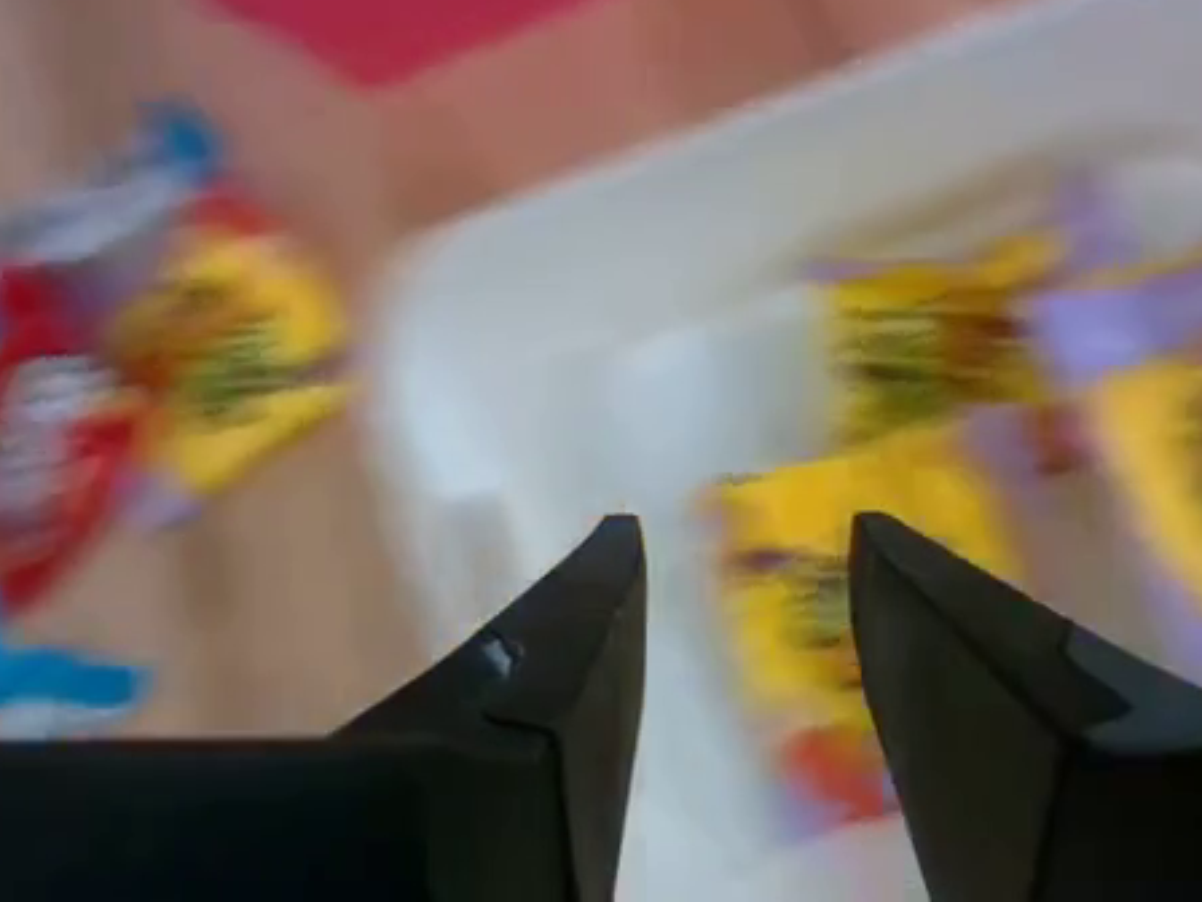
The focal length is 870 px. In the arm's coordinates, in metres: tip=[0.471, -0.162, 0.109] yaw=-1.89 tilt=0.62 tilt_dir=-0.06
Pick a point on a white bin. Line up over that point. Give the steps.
White bin: at (596, 350)
Spot straight below the gripper: (801, 589)
Offset right in the image ≈ -0.049 m
Offset up in the image ≈ 0.060 m
Image right, in the arm's axes = (cos(yaw), sin(yaw)) = (cos(-1.89), sin(-1.89)) = (-0.314, -0.949)
Image up, in the arm's axes = (-sin(yaw), cos(yaw)) = (0.949, -0.314)
Move = offset right × image right + offset up × image up = -0.049 × (-0.314, -0.949) + 0.060 × (0.949, -0.314) = (0.072, 0.028) m
New position = tip + move = (0.471, -0.162) + (0.072, 0.028) = (0.543, -0.134) m
Length of the move = √(0.072² + 0.028²) = 0.077 m
Already lined up (within 0.02 m)? 0.077 ≥ 0.02, so no
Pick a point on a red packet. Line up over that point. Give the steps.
Red packet: at (6, 455)
Spot straight below the gripper: (801, 589)
Offset right in the image ≈ -0.207 m
Offset up in the image ≈ 0.035 m
Image right, in the arm's axes = (cos(yaw), sin(yaw)) = (cos(-1.89), sin(-1.89)) = (-0.314, -0.949)
Image up, in the arm's axes = (-sin(yaw), cos(yaw)) = (0.949, -0.314)
Move = offset right × image right + offset up × image up = -0.207 × (-0.314, -0.949) + 0.035 × (0.949, -0.314) = (0.098, 0.185) m
New position = tip + move = (0.471, -0.162) + (0.098, 0.185) = (0.569, 0.023) m
Length of the move = √(0.098² + 0.185²) = 0.209 m
Already lined up (within 0.02 m)? 0.209 ≥ 0.02, so no
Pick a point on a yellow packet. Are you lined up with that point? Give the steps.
Yellow packet: at (226, 339)
Spot straight below the gripper: (801, 589)
Offset right in the image ≈ -0.145 m
Offset up in the image ≈ 0.064 m
Image right, in the arm's axes = (cos(yaw), sin(yaw)) = (cos(-1.89), sin(-1.89)) = (-0.314, -0.949)
Image up, in the arm's axes = (-sin(yaw), cos(yaw)) = (0.949, -0.314)
Move = offset right × image right + offset up × image up = -0.145 × (-0.314, -0.949) + 0.064 × (0.949, -0.314) = (0.106, 0.118) m
New position = tip + move = (0.471, -0.162) + (0.106, 0.118) = (0.577, -0.044) m
Length of the move = √(0.106² + 0.118²) = 0.159 m
Lined up (within 0.02 m)? 0.159 ≥ 0.02, so no
